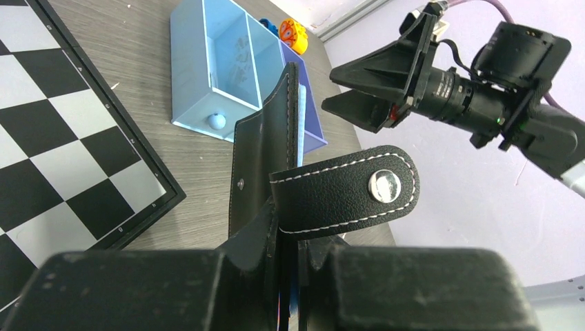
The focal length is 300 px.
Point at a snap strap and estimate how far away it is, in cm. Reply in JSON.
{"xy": [345, 189], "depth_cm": 8.0}
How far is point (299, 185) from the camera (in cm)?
8.2
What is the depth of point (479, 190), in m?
0.709
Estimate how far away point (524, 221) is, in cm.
66.4
